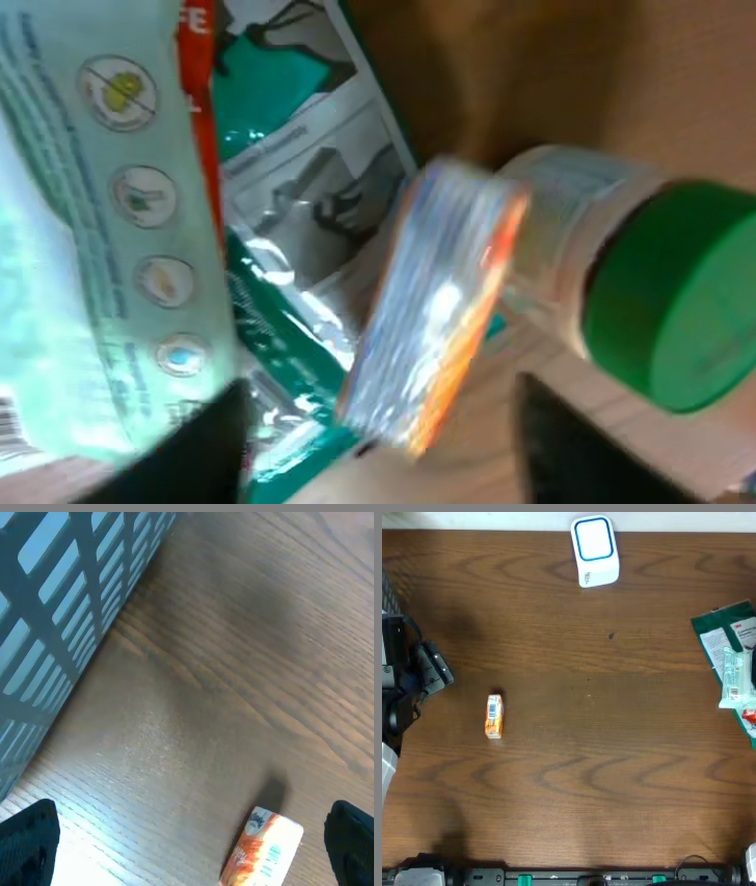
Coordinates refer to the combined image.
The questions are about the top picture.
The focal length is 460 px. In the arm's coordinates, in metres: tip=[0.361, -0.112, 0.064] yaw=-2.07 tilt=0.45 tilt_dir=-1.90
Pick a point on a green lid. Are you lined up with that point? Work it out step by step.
Green lid: pixel (689, 293)
Spot straight below the gripper: (296, 298)
Offset right in the picture ≈ 0.081 m
Offset up in the picture ≈ 0.017 m
Picture right, in the arm's axes = (cos(yaw), sin(yaw)) = (cos(-2.07), sin(-2.07)) = (-0.479, -0.878)
Picture up, in the arm's axes = (-sin(yaw), cos(yaw)) = (0.878, -0.479)
Move = offset right * picture right + offset up * picture up = 0.081 * (-0.479, -0.878) + 0.017 * (0.878, -0.479) = (-0.024, -0.079) m
New position = tip + move = (0.361, -0.112) + (-0.024, -0.079) = (0.337, -0.191) m
Length of the move = sqrt((-0.024)^2 + (-0.079)^2) = 0.083 m
Lined up (within 0.02 m)? 0.083 >= 0.02, so no
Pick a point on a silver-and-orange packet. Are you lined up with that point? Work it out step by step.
Silver-and-orange packet: pixel (432, 308)
Spot straight below the gripper: (296, 298)
Offset right in the picture ≈ 0.025 m
Offset up in the picture ≈ 0.011 m (as if seen from straight overhead; perspective puts the point's pixel below the landing spot)
Picture right, in the arm's axes = (cos(yaw), sin(yaw)) = (cos(-2.07), sin(-2.07)) = (-0.479, -0.878)
Picture up, in the arm's axes = (-sin(yaw), cos(yaw)) = (0.878, -0.479)
Move = offset right * picture right + offset up * picture up = 0.025 * (-0.479, -0.878) + 0.011 * (0.878, -0.479) = (-0.002, -0.027) m
New position = tip + move = (0.361, -0.112) + (-0.002, -0.027) = (0.359, -0.139) m
Length of the move = sqrt((-0.002)^2 + (-0.027)^2) = 0.027 m
Lined up (within 0.02 m)? 0.027 >= 0.02, so no
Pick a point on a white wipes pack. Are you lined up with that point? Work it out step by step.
White wipes pack: pixel (60, 240)
Spot straight below the gripper: (296, 298)
Offset right in the picture ≈ -0.054 m
Offset up in the picture ≈ 0.036 m
Picture right, in the arm's axes = (cos(yaw), sin(yaw)) = (cos(-2.07), sin(-2.07)) = (-0.479, -0.878)
Picture up, in the arm's axes = (-sin(yaw), cos(yaw)) = (0.878, -0.479)
Move = offset right * picture right + offset up * picture up = -0.054 * (-0.479, -0.878) + 0.036 * (0.878, -0.479) = (0.057, 0.030) m
New position = tip + move = (0.361, -0.112) + (0.057, 0.030) = (0.418, -0.082) m
Length of the move = sqrt(0.057^2 + 0.030^2) = 0.064 m
Lined up (within 0.02 m)? 0.064 >= 0.02, so no
